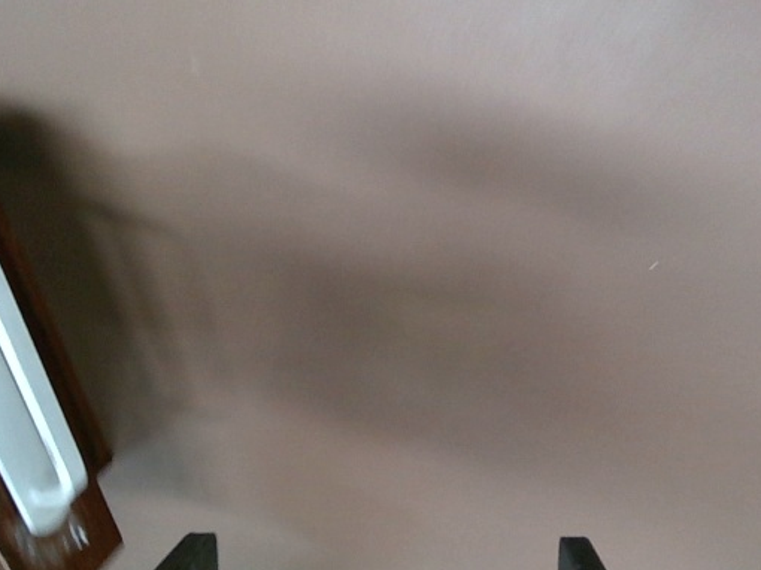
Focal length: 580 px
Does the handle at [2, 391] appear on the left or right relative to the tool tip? My answer: left.
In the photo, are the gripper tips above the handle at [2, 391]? No.
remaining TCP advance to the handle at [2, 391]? 7.1 in or so.
